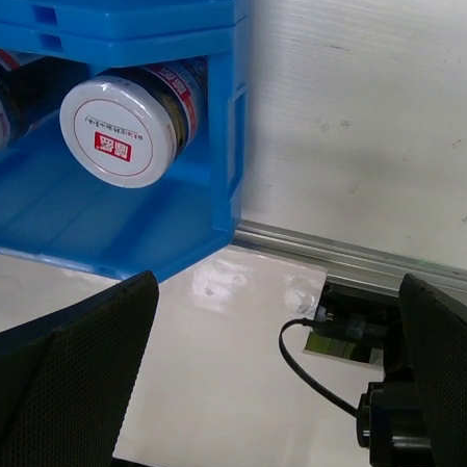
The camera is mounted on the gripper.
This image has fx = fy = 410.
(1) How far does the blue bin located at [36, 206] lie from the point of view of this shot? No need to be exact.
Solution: It's roughly 30 centimetres from the lens.
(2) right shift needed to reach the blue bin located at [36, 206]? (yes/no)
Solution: no
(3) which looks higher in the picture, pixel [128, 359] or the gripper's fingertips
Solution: In the picture, the gripper's fingertips appear higher than pixel [128, 359].
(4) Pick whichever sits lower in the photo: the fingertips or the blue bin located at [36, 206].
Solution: The fingertips are lower in the photo.
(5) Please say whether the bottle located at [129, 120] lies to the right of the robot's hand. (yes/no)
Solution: no
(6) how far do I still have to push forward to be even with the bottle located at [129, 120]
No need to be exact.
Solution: About 9 centimetres, forward only.
